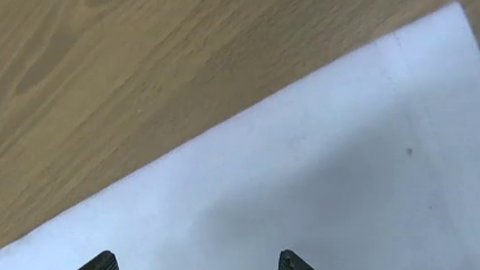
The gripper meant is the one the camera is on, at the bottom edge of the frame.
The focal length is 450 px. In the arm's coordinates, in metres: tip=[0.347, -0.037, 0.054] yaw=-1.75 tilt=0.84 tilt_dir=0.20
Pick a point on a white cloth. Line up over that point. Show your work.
White cloth: pixel (387, 168)
Where the gripper would land: (235, 239)
Offset right in the picture ≈ 0.059 m
Offset up in the picture ≈ 0.030 m
Picture right, in the arm's axes = (cos(yaw), sin(yaw)) = (cos(-1.75), sin(-1.75)) = (-0.178, -0.984)
Picture up, in the arm's axes = (-sin(yaw), cos(yaw)) = (0.984, -0.178)
Move = offset right × picture right + offset up × picture up = 0.059 × (-0.178, -0.984) + 0.030 × (0.984, -0.178) = (0.019, -0.063) m
Goal = tip + move = (0.347, -0.037) + (0.019, -0.063) = (0.366, -0.100) m
Length of the move = √(0.019² + (-0.063)²) = 0.066 m
Lined up to begin with (within 0.02 m)? 0.066 ≥ 0.02, so no
